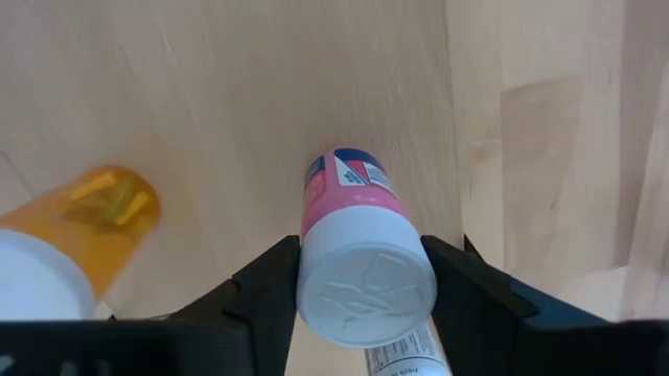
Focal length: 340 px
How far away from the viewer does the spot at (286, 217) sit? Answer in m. Approx. 0.169 metres
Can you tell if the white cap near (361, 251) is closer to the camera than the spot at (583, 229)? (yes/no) Yes
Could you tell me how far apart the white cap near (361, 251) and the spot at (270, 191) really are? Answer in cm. Approx. 9.0 centimetres
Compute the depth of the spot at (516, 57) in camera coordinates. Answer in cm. Approx. 18.5 centimetres
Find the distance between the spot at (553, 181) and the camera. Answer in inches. Approx. 8.6 inches
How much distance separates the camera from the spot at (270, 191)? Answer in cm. Approx. 16.3 centimetres
